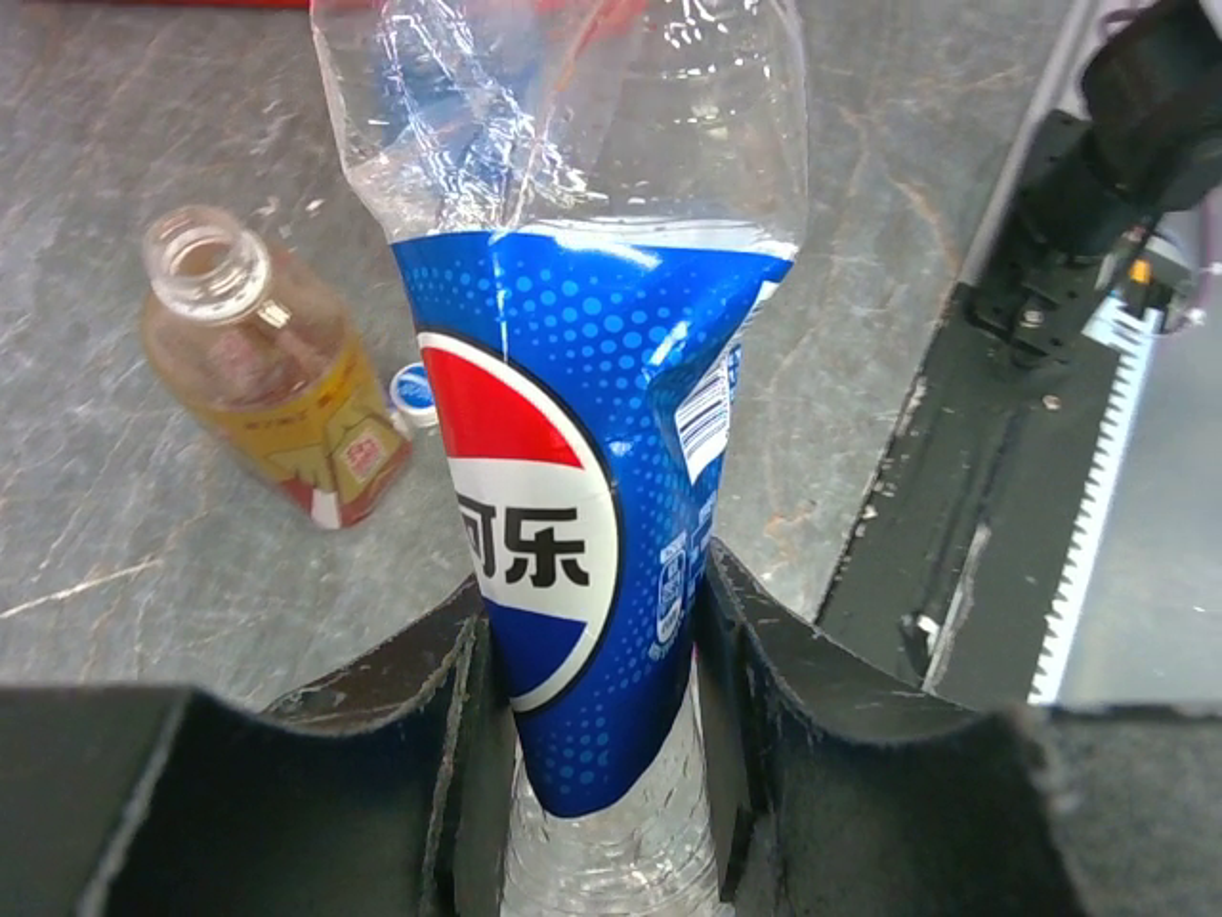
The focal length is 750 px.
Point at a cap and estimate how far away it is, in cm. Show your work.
Position in the image: (409, 386)
Edges: (403, 368), (420, 426)
Apparent size = sqrt((420 - 403)^2 + (426 - 368)^2) = 60 px
True size ≈ 3.1 cm
Depth = focal length * true size / apparent size = 750 * 3.1 / 60 = 38.8 cm
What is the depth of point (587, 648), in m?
0.100
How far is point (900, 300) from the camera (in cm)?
45.8
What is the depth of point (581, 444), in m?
0.093
